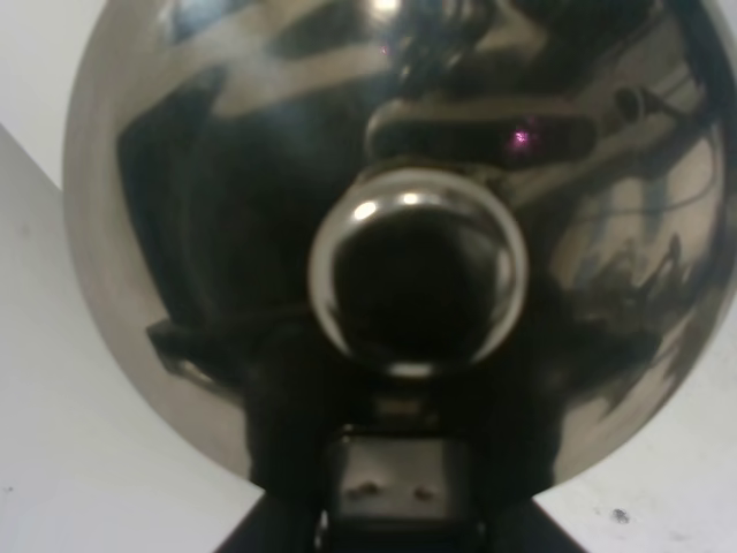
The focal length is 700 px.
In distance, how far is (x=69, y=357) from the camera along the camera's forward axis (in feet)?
1.323

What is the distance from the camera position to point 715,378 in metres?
0.239

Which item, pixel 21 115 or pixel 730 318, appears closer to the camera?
pixel 730 318

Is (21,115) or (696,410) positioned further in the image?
(21,115)

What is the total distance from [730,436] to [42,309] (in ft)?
1.133

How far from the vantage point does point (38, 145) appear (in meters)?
0.376

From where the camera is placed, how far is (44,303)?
15.62 inches

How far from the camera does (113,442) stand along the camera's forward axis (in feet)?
1.363

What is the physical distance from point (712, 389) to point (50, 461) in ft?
1.102

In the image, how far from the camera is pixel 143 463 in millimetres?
426

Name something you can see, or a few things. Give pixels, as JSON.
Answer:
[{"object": "stainless steel teapot", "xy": [232, 173]}]

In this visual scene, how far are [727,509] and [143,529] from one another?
31.6 centimetres

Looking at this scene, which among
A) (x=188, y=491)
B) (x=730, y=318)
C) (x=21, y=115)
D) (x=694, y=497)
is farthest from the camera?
(x=188, y=491)

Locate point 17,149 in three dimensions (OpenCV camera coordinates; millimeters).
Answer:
(-194, -69, 394)

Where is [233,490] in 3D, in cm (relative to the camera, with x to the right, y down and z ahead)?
(-8.8, 14.2, 46.1)

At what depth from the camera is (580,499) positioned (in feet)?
1.101

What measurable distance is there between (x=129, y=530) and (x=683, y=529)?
0.301 m

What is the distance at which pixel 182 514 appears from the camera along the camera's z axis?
1.438 feet
